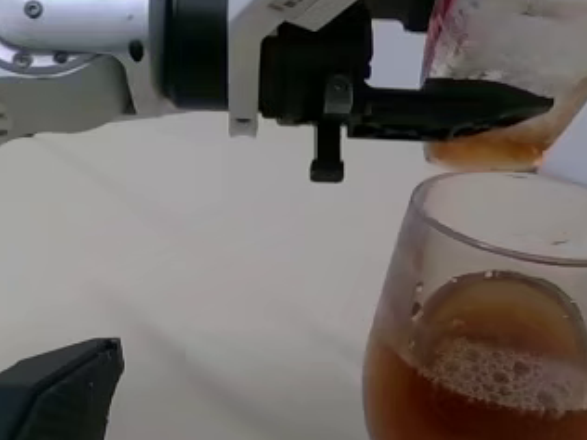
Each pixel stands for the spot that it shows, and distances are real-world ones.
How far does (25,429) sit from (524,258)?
0.125 metres

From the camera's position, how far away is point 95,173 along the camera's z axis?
0.679m

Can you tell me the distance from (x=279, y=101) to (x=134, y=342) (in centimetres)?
22.4

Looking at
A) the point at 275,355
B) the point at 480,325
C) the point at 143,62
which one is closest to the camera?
the point at 480,325

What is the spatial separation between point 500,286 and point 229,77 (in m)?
0.124

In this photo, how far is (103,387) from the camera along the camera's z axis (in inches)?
3.65

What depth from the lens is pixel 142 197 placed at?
63.5cm

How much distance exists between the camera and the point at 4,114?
0.846 ft

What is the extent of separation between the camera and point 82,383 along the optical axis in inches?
3.27

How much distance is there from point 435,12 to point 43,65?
5.16 inches

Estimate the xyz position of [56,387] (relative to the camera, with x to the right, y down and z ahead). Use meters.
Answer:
(-0.025, 0.018, 0.076)

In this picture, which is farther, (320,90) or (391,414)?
(320,90)

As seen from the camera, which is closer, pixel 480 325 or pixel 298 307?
pixel 480 325

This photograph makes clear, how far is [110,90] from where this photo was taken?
259 millimetres

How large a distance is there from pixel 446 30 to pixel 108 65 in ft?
0.368

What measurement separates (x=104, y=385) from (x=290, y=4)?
0.511 feet

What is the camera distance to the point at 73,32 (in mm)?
244

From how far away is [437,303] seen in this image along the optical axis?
0.177 metres

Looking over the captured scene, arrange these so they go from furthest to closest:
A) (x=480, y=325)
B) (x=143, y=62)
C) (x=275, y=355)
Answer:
(x=275, y=355), (x=143, y=62), (x=480, y=325)

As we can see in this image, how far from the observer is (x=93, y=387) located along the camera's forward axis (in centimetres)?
8.8

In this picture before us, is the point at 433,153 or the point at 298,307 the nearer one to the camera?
the point at 433,153

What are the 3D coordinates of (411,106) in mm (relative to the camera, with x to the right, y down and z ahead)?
(40, -38, 252)

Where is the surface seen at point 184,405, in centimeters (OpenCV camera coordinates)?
(-5.7, 9.8, 37.7)
